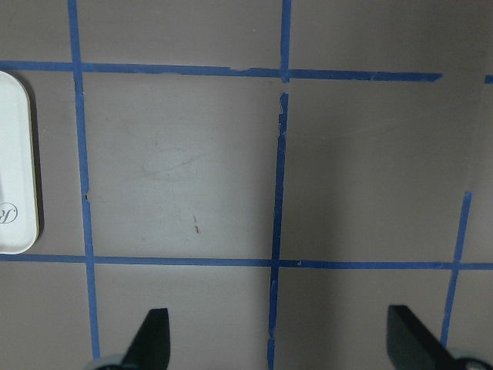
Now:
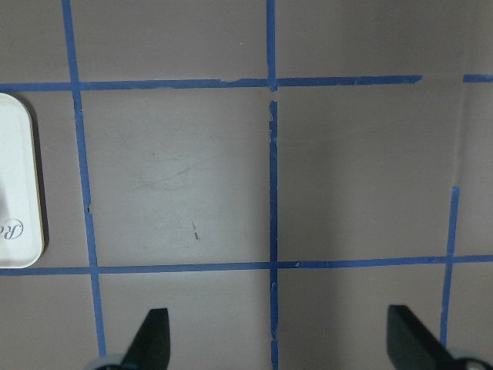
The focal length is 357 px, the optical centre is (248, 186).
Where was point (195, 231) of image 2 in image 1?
[196, 224]
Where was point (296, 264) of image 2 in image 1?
[298, 263]
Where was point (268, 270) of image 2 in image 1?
[269, 268]
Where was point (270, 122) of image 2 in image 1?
[280, 116]
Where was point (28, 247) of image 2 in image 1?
[21, 233]
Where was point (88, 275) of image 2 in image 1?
[84, 264]
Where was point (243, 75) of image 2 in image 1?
[254, 64]
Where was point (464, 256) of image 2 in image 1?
[472, 263]
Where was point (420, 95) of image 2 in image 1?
[438, 94]
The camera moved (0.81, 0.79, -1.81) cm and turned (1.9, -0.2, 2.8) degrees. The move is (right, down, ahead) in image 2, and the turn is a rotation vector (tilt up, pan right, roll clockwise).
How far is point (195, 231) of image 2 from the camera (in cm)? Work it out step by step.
Same point in image 1: (196, 224)
Lens distortion: small
Corrected for the turn = (196, 224) rotated by (-1.9, 0.2, -2.8) degrees = (199, 238)
Shift in y = 238 - 231 = 7 px, too small to triangulate
Depth ≈ 47.4 cm
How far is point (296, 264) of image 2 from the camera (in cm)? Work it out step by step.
Same point in image 1: (298, 263)
Lens distortion: small
Corrected for the turn = (298, 263) rotated by (-1.9, 0.2, -2.8) degrees = (304, 273)
Shift in y = 273 - 264 = 9 px, too small to triangulate
Depth ≈ 48.6 cm
